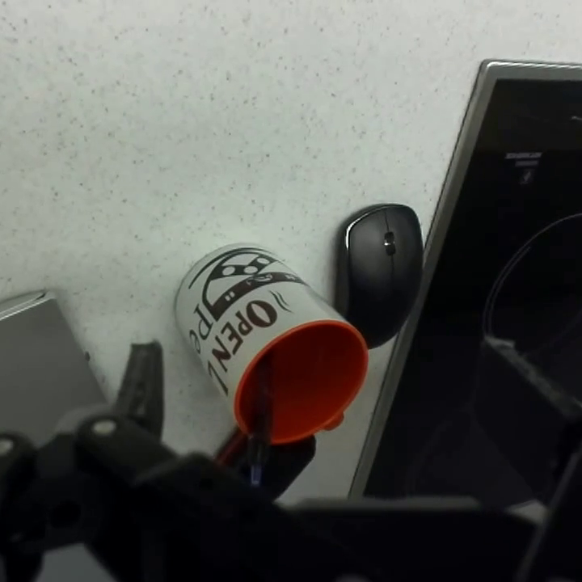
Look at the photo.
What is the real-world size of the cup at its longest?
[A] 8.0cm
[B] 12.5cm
B
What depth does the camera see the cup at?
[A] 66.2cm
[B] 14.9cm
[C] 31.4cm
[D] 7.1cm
C
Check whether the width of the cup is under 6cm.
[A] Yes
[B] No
B
